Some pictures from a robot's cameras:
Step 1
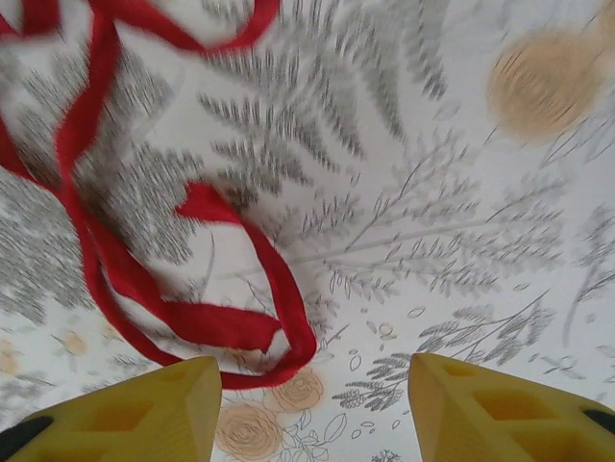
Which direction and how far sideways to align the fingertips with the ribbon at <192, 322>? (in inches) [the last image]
It comes to 2.3 inches to the left.

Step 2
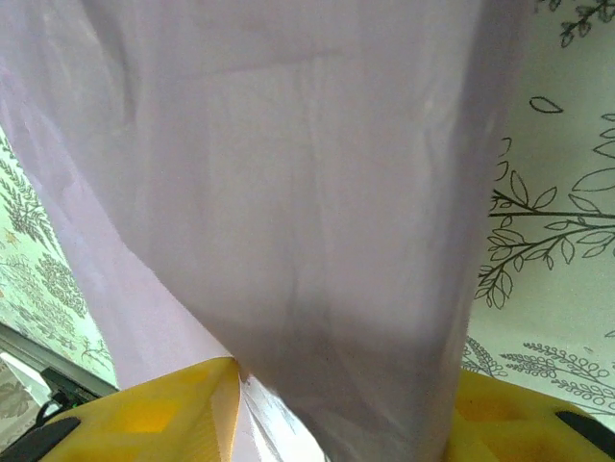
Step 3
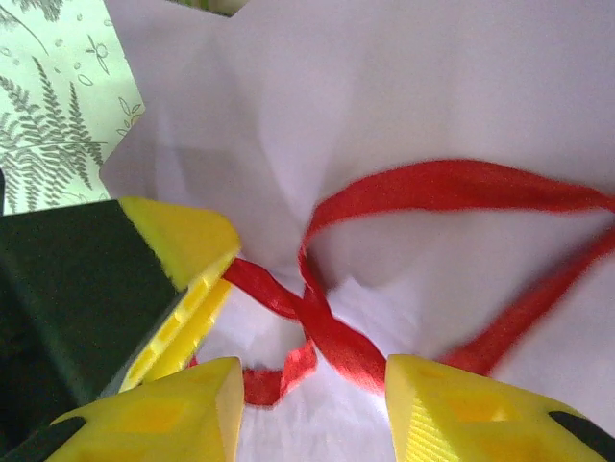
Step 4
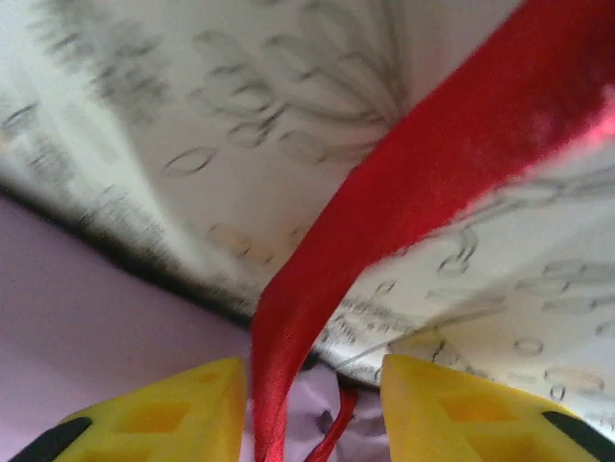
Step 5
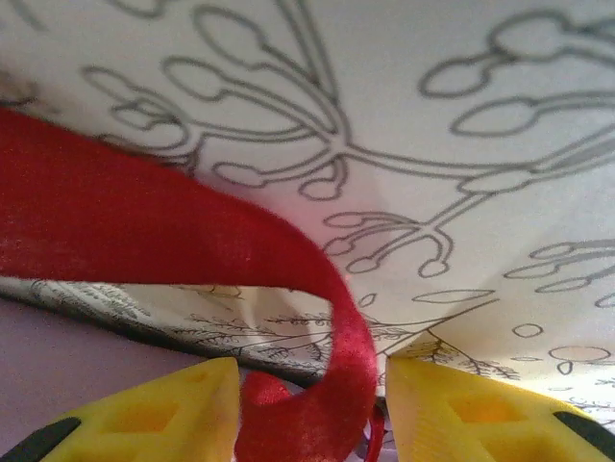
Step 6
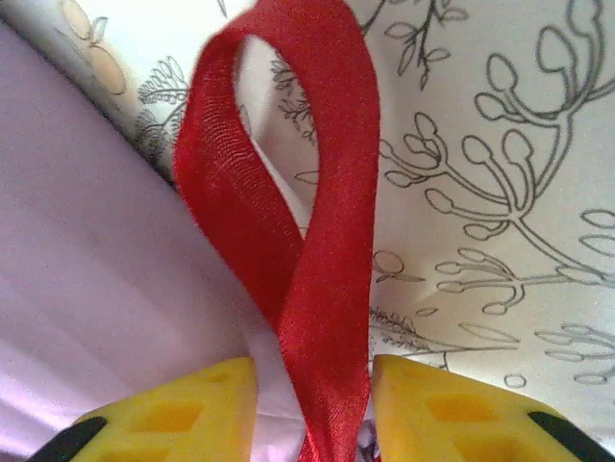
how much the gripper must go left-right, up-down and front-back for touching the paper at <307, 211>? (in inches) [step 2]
Should be 0.1 inches to the left, 1.4 inches up and 0.8 inches forward.

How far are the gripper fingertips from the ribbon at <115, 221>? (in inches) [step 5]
Estimated at 2.6 inches.

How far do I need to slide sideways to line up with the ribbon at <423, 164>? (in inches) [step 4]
0.4 inches to the right, roughly.

